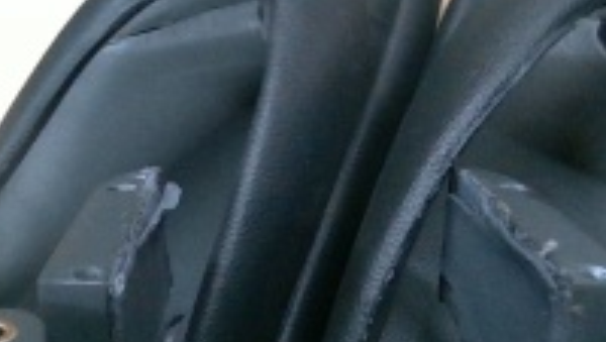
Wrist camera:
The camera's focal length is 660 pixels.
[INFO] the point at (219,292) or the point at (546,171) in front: the point at (219,292)
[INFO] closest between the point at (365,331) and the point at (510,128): the point at (365,331)
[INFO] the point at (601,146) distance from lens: 0.151 m
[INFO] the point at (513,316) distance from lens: 0.082 m
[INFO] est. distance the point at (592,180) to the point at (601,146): 0.009 m
